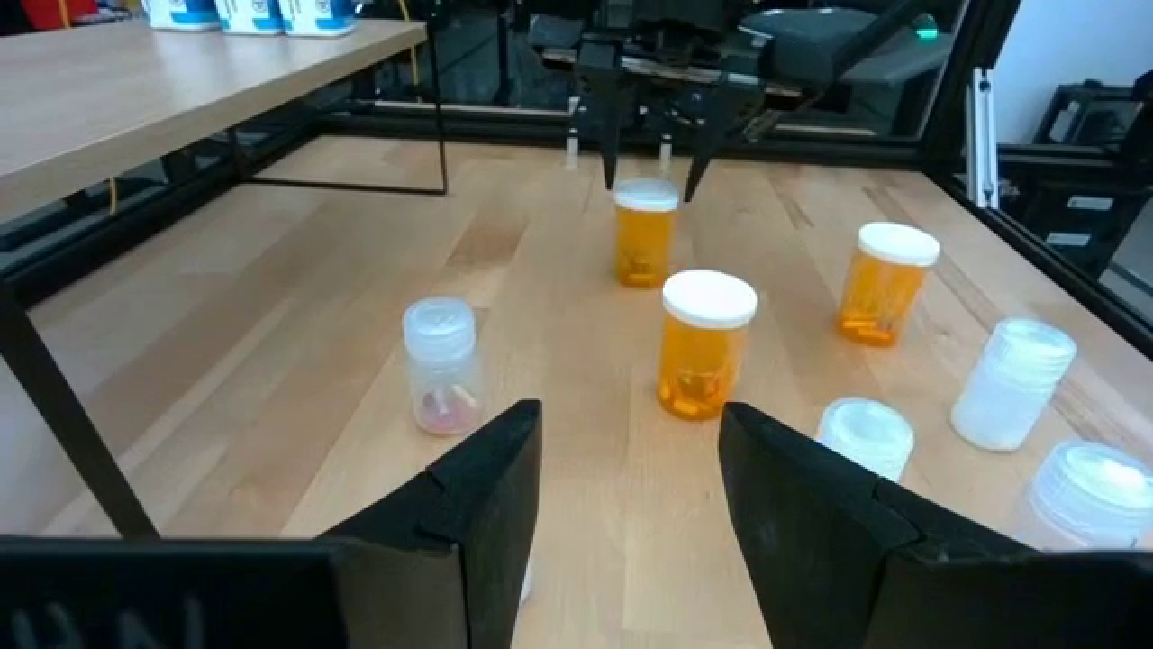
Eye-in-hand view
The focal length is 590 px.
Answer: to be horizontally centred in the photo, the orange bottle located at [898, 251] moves left.
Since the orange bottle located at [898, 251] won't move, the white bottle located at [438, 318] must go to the right in the image to meet it.
